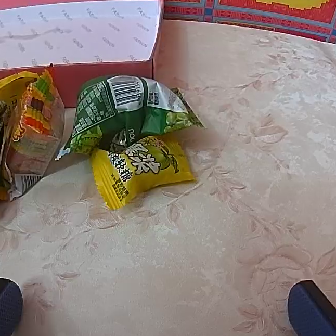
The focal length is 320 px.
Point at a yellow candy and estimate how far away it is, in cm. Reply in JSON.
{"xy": [141, 167], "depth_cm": 12.9}
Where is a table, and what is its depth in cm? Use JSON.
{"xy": [260, 206], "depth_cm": 13.9}
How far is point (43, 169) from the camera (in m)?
0.146
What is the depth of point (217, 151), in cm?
16.2
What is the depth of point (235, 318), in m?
0.107
